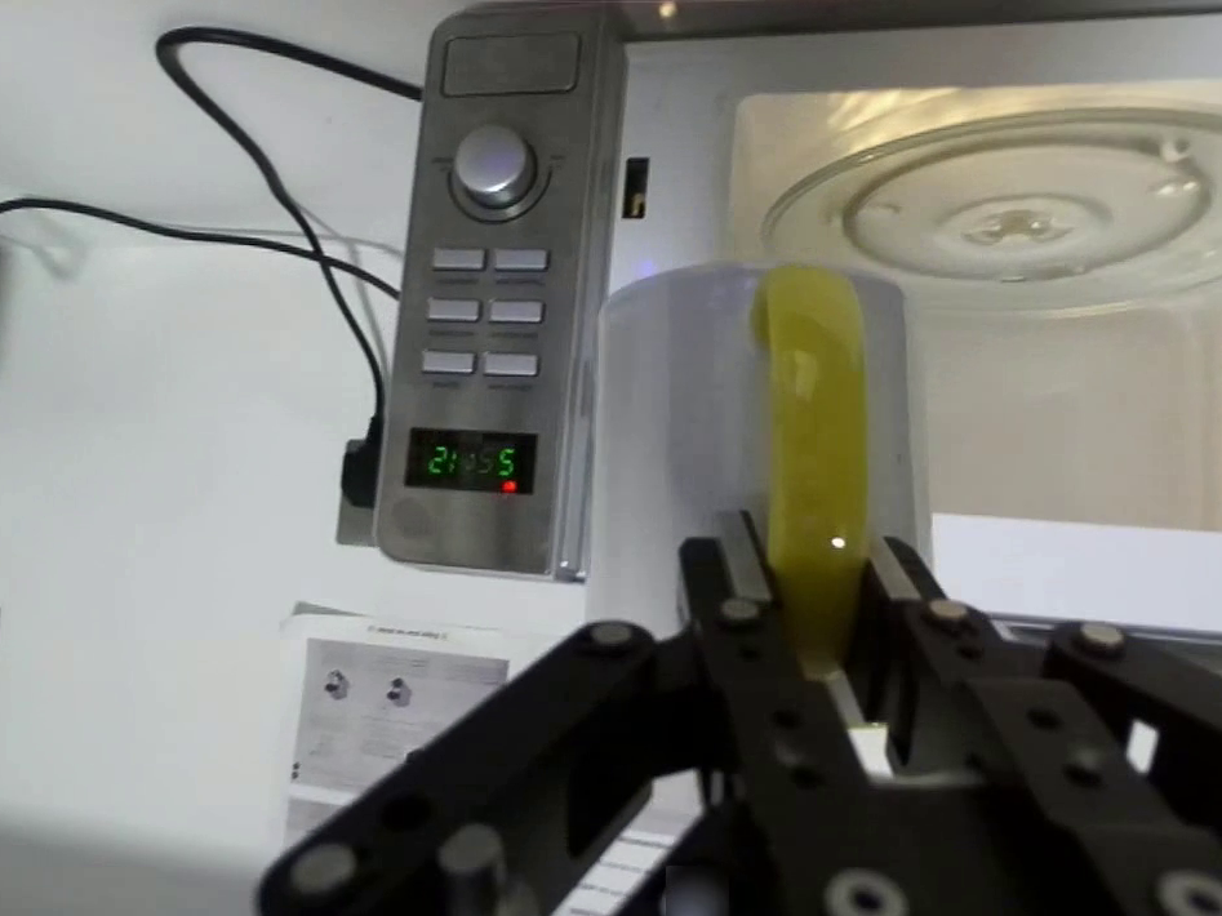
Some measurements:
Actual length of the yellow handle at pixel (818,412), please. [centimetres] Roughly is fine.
7 centimeters

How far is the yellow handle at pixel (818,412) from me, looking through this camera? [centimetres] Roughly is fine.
15 centimeters

